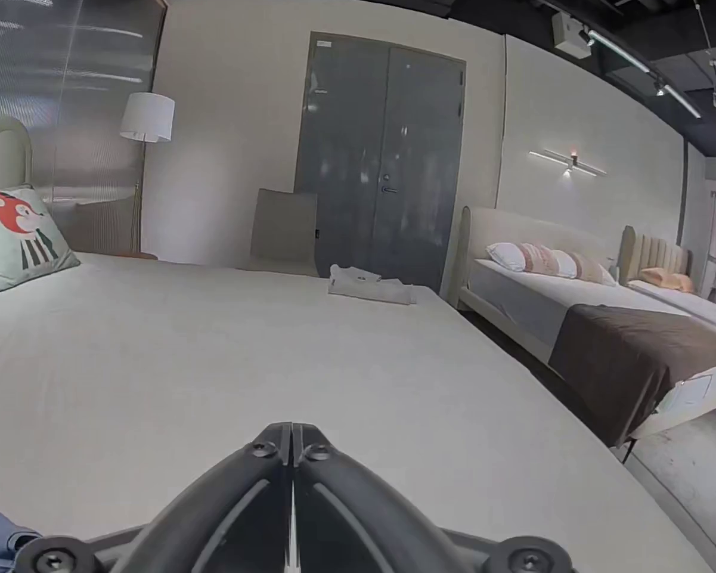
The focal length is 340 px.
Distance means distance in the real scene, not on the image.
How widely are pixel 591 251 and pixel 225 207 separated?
3.668m

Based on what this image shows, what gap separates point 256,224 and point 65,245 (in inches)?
44.49

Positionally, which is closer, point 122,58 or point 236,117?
point 122,58

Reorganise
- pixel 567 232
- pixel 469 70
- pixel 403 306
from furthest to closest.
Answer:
pixel 567 232
pixel 469 70
pixel 403 306

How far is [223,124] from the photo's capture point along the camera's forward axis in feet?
8.171

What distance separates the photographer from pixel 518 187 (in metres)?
3.044

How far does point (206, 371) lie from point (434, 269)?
2.826 metres

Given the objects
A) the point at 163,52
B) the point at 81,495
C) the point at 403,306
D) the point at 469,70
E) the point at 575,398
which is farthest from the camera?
the point at 469,70

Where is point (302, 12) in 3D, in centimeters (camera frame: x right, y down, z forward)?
(-38.8, -243.6, 234.8)

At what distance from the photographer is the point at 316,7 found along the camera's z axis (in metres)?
2.353

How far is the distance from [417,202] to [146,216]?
2.416 m

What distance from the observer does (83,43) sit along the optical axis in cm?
124.2

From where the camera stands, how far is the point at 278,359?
64.8 cm

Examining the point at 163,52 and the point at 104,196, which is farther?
the point at 163,52

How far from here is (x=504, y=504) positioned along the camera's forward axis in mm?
355

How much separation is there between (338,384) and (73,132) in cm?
219.0

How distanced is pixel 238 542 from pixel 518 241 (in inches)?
128.89

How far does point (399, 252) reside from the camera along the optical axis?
307.5 cm

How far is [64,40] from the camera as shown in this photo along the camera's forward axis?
3.484 ft

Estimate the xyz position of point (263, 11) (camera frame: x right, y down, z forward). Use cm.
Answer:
(-73.1, -246.6, 228.3)

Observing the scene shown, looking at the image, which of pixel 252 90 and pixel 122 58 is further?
pixel 252 90

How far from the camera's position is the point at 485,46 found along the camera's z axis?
268.8cm

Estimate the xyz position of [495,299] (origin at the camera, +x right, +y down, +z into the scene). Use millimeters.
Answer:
(1050, 101, 2468)
